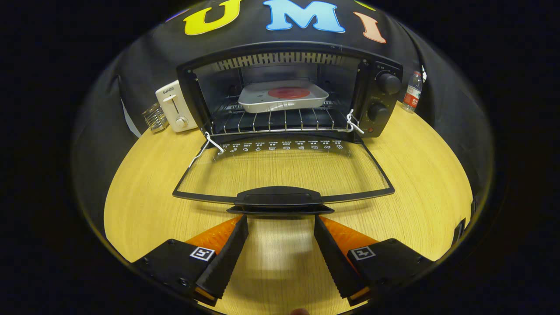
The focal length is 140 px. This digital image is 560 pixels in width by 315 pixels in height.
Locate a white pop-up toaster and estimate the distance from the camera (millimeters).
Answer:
[174, 107], 238 millimeters

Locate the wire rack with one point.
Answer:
(280, 122)

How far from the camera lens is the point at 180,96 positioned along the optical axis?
22.0 cm

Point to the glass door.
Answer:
(284, 168)

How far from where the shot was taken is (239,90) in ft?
1.068

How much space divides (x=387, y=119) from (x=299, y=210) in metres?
0.221

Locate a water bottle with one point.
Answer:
(412, 92)

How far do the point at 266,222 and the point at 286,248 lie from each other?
46mm

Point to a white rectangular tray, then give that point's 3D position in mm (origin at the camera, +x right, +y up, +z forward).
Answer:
[258,101], at (-38, 106, 195)

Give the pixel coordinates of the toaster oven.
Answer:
(376, 65)

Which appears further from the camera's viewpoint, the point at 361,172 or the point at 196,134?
the point at 196,134

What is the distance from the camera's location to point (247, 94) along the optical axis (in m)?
0.220

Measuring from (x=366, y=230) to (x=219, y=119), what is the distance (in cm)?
31.8

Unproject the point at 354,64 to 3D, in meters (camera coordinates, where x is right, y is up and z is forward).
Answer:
(0.100, 0.162, 0.136)

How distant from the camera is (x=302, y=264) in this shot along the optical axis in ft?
0.401

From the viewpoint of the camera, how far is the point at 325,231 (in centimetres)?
10.8

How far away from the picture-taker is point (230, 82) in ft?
0.926

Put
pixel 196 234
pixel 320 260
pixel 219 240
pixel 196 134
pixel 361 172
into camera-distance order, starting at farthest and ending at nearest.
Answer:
1. pixel 196 134
2. pixel 361 172
3. pixel 196 234
4. pixel 320 260
5. pixel 219 240

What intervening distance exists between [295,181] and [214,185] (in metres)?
0.123

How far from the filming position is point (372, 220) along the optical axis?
0.152m

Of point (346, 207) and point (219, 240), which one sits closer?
point (219, 240)

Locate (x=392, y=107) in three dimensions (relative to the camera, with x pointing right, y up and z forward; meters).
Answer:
(0.183, 0.108, 0.171)

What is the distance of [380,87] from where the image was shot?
0.463 ft
